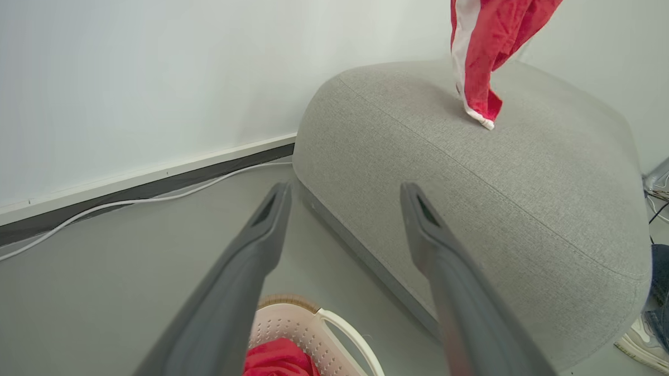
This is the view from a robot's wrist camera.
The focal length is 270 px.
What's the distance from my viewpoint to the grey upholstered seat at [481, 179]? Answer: Maybe 0.319 meters.
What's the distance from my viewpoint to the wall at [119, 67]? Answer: Maybe 0.343 meters.
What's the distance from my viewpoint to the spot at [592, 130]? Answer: Maybe 0.447 meters.
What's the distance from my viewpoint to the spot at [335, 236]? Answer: Maybe 0.556 meters.
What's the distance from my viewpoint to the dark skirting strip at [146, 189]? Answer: Maybe 0.483 meters.
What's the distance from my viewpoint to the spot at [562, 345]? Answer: Maybe 0.284 meters.
